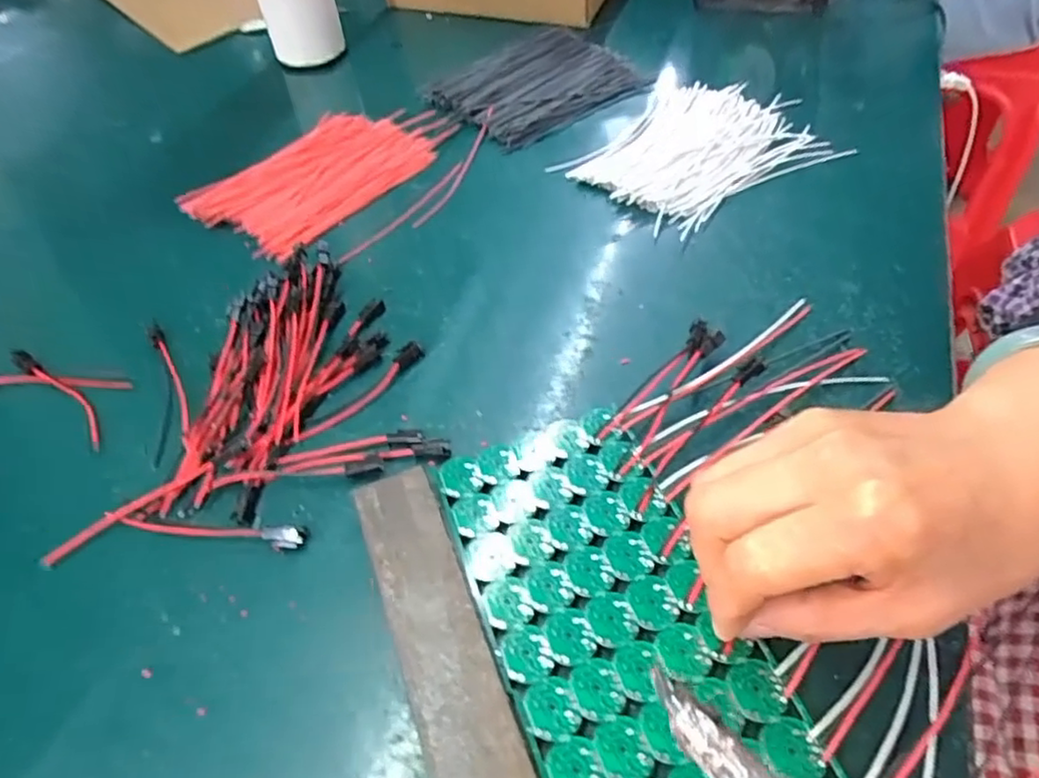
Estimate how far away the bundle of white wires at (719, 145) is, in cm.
46.1
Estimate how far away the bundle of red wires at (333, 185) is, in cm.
47.6
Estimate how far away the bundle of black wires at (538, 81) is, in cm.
53.3
